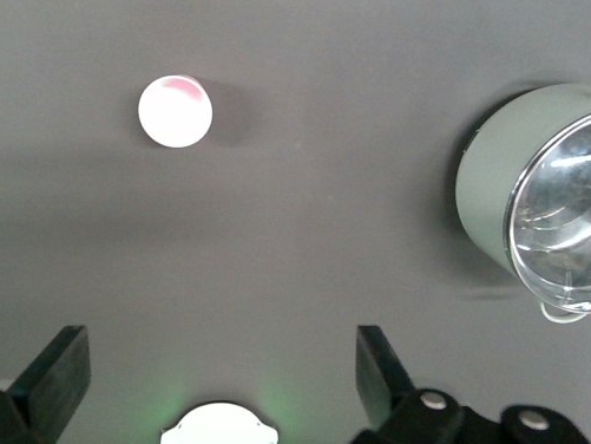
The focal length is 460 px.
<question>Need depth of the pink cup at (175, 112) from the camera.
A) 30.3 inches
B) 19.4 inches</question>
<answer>B) 19.4 inches</answer>
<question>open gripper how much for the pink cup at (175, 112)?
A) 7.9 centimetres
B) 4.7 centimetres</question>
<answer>A) 7.9 centimetres</answer>
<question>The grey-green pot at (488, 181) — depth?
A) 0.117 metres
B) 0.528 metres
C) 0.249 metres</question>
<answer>B) 0.528 metres</answer>
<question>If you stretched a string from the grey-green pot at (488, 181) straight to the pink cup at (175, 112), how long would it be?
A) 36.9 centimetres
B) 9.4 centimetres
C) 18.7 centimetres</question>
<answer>A) 36.9 centimetres</answer>
